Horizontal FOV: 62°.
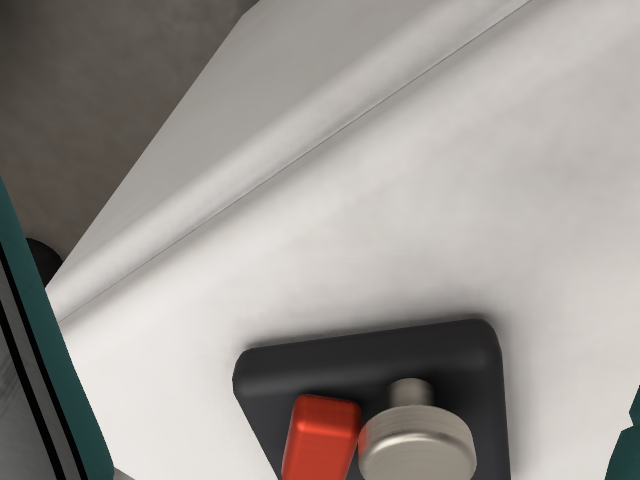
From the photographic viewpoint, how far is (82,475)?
0.043m

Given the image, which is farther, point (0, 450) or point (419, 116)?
point (419, 116)

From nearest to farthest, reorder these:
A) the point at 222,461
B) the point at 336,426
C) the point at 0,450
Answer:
the point at 0,450
the point at 336,426
the point at 222,461

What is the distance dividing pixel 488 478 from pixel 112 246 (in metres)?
0.257

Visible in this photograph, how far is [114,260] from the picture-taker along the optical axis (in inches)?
12.90

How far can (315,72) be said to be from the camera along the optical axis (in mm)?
301

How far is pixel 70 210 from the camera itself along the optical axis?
4.367 feet

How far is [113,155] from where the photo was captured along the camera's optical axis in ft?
4.048

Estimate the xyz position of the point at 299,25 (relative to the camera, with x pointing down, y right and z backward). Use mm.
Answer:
(-187, -18, -462)

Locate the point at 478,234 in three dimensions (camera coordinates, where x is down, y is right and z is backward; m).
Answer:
(-0.002, 0.068, -0.228)

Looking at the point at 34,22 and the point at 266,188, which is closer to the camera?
the point at 266,188

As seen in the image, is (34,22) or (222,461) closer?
(222,461)

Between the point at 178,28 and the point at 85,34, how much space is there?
0.194 metres

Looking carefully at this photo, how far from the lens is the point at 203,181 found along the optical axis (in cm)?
30.1

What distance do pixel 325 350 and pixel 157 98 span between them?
3.363 ft

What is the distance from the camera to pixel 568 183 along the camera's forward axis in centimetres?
21.2

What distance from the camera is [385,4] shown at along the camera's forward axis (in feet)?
1.009

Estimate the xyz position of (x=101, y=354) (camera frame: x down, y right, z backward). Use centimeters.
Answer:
(6.2, -11.8, -28.7)

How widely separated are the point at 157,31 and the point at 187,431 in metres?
0.947

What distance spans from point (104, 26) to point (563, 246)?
1083 millimetres

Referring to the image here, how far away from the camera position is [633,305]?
247mm

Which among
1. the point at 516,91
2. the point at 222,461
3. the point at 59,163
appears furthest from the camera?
the point at 59,163

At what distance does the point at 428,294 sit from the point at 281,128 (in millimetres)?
113
